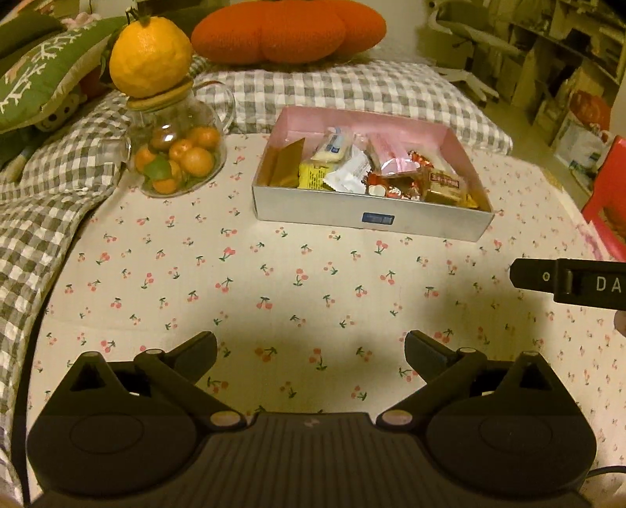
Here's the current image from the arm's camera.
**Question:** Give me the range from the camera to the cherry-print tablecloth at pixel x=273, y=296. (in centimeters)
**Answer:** The cherry-print tablecloth at pixel x=273, y=296 has a depth from the camera of 25.3 cm.

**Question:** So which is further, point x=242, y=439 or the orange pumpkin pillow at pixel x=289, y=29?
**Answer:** Of point x=242, y=439 and the orange pumpkin pillow at pixel x=289, y=29, the one sitting further away is the orange pumpkin pillow at pixel x=289, y=29.

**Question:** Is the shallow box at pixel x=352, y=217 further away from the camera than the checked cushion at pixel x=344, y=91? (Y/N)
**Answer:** N

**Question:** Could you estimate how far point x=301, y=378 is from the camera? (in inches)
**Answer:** The camera is separated from point x=301, y=378 by 8.3 in.

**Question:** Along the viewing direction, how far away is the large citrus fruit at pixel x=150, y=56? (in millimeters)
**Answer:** The camera is separated from the large citrus fruit at pixel x=150, y=56 by 197 mm.

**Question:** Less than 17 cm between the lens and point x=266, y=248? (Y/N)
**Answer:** N

